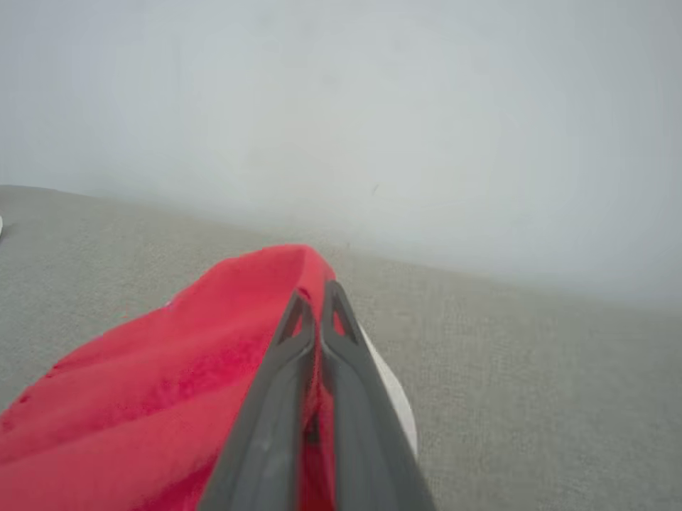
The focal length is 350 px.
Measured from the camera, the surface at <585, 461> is 0.17m away.
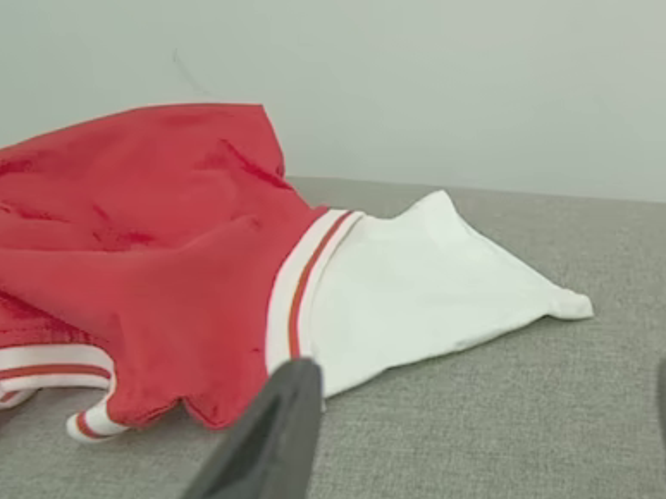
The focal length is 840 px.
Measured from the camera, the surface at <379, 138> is 0.67m away.
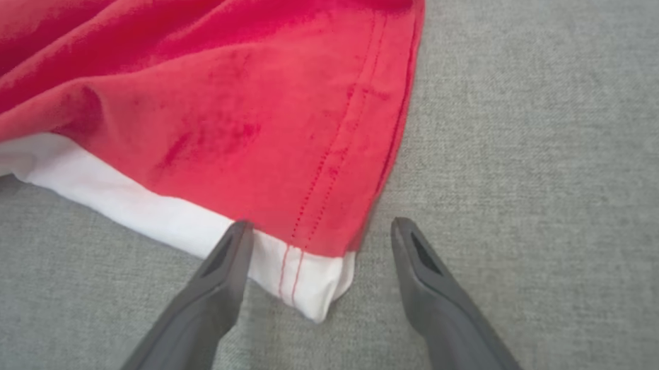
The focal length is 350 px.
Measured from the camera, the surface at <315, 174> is 0.12m away.
